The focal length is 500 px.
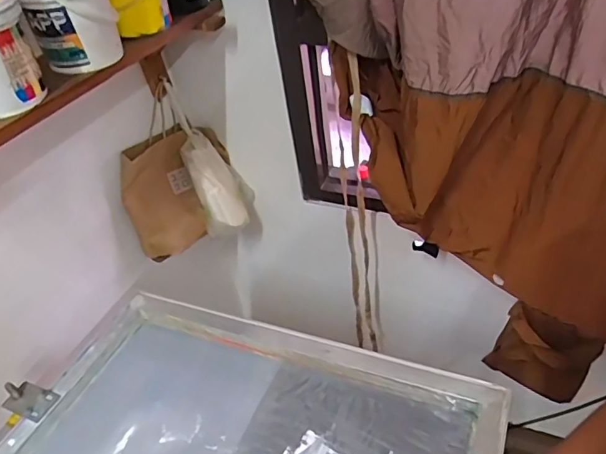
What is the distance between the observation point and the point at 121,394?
0.810 m

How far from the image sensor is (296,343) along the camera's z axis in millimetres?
784

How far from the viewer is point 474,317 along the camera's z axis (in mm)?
1268

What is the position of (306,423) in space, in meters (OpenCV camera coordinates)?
(0.006, 0.275, 0.710)

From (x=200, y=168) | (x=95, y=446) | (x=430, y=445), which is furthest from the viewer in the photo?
(x=200, y=168)

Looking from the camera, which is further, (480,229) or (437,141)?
(480,229)

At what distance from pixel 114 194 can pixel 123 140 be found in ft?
0.377

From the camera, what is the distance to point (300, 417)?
2.348 ft

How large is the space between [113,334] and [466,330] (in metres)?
0.879

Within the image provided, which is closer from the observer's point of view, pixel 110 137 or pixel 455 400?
pixel 455 400

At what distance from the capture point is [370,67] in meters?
0.855

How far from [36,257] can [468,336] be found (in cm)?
103.7

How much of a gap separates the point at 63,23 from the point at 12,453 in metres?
0.605

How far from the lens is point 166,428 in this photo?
2.454ft

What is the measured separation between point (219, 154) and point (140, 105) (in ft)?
0.675

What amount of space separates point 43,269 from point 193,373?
1.285 ft

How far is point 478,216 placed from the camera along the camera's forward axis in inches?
36.64

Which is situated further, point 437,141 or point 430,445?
point 437,141

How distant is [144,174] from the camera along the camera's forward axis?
3.446ft

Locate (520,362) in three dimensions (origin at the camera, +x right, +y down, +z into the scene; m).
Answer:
(0.479, 0.298, 1.074)

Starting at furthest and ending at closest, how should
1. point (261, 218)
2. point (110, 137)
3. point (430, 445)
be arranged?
point (261, 218), point (110, 137), point (430, 445)

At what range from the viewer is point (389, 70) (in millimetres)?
879

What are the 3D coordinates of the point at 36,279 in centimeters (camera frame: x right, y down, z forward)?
(-49.5, 9.6, 97.4)
